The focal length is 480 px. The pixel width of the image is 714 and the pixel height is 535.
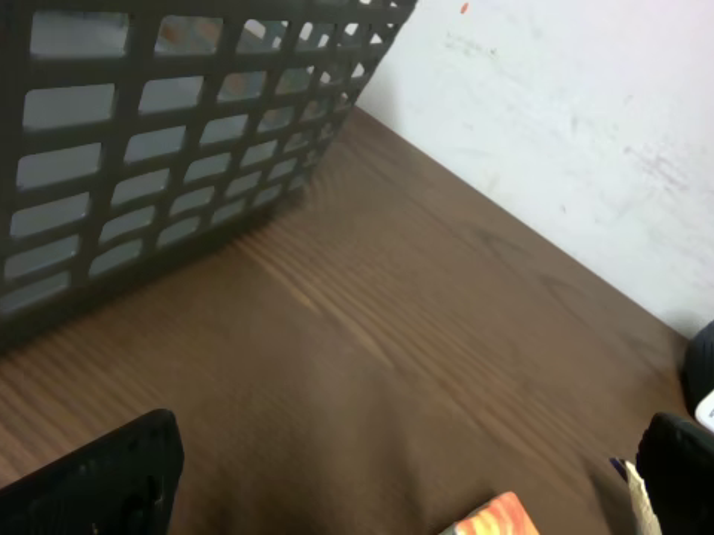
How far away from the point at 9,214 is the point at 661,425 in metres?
0.187

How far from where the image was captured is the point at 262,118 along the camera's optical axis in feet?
0.780

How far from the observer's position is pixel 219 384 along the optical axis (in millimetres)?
264

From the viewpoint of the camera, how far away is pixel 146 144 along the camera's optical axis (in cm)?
18.9

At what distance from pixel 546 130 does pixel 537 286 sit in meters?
0.188

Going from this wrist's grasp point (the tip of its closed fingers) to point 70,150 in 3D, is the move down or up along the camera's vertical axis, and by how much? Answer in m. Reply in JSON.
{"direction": "up", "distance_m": 0.073}

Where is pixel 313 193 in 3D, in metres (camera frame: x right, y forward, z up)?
(-0.037, 0.433, 0.065)

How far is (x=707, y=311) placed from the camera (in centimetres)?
53.5

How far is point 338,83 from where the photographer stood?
0.279 metres

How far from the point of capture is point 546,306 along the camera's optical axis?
466mm

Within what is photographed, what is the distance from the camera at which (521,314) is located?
1.434ft

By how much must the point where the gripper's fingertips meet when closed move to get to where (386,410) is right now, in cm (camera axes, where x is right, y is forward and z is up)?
(0.9, 20.0, -5.4)

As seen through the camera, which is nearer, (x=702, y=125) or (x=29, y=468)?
(x=29, y=468)

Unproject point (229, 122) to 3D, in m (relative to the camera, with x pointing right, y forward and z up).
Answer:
(-0.055, 0.219, 0.064)

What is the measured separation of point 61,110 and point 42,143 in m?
0.013

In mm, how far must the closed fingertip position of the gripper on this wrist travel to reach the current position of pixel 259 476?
166

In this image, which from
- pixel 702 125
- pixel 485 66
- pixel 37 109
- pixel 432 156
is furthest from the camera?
pixel 432 156

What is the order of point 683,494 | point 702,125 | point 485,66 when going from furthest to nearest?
1. point 485,66
2. point 702,125
3. point 683,494

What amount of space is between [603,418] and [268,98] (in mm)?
350

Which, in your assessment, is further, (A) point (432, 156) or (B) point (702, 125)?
(A) point (432, 156)

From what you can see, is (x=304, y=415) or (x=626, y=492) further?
(x=626, y=492)

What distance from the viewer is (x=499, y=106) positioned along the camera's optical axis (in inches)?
21.73

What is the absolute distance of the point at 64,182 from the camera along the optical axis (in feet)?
0.551

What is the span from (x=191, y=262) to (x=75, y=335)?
81 mm

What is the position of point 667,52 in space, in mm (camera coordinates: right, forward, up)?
(315, 456, 219)

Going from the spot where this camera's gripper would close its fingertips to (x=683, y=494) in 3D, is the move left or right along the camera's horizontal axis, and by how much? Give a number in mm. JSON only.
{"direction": "right", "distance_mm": 47}

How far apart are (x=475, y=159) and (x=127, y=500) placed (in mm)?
565
